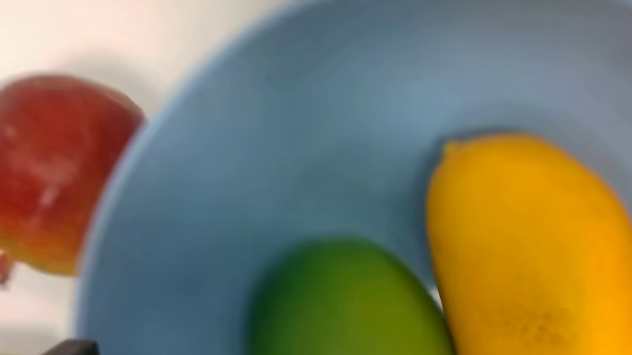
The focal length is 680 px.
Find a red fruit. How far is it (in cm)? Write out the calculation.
Location: (69, 127)
Opposite edges: (6, 253), (83, 80)
Size in pixels = √((83 - 6)² + (253 - 80)²) = 189 px
True size ≈ 6.7 cm
Distance = focal length × true size / size in pixels = 680 × 6.7 / 189 = 24.1 cm
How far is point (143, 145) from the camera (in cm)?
18.4
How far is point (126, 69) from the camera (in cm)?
29.9
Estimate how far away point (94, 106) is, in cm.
24.3
